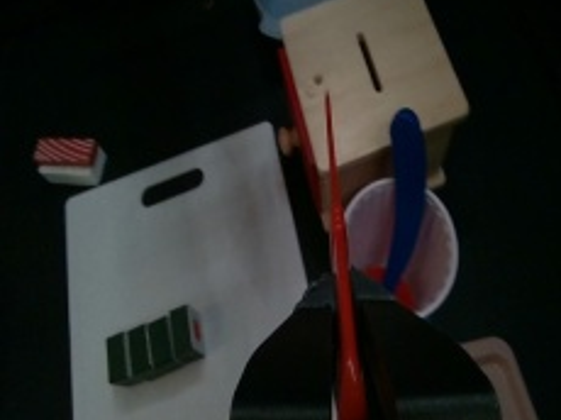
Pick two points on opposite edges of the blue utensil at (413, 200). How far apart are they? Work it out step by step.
Real size ≈ 2.4 cm
Edges: (395, 200), (424, 201)
Size in the image = sqrt((424 - 395)^2 + (201 - 200)^2) = 29 px
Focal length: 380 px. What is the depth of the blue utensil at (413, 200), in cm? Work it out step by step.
Distance = focal length * real size / size in the image = 380 * 2.4 / 29 = 31.4 cm
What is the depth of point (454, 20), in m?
0.547
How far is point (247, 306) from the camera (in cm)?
43.3
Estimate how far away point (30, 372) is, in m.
0.422
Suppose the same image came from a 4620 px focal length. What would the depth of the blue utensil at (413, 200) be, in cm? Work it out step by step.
Distance = focal length * real size / size in the image = 4620 * 2.4 / 29 = 382.3 cm
